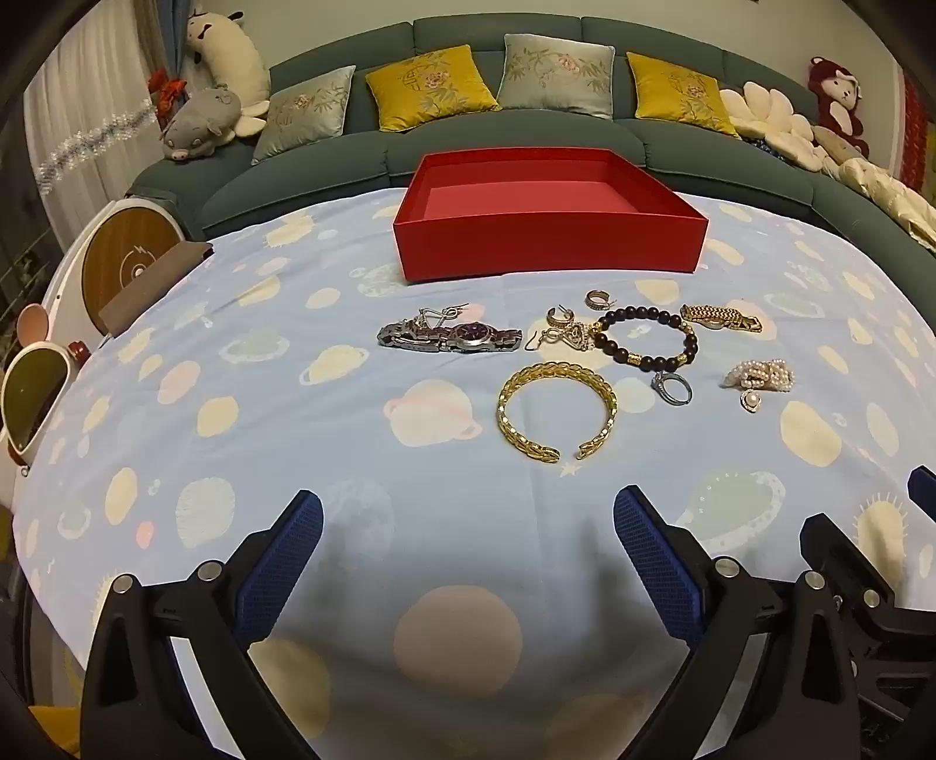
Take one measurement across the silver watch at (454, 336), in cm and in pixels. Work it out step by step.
True size ~ 8.7 cm
Endpoints: (378, 333), (521, 339)
Apparent size = sqrt((521 - 378)**2 + (339 - 333)**2) = 143 px
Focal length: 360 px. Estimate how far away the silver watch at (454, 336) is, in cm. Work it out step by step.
Depth = focal length * true size / apparent size = 360 * 8.7 / 143 = 21.9 cm
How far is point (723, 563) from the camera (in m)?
0.064
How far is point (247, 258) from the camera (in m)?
0.358
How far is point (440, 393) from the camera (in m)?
0.190
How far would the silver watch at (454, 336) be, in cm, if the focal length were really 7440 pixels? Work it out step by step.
Depth = focal length * true size / apparent size = 7440 * 8.7 / 143 = 452.6 cm
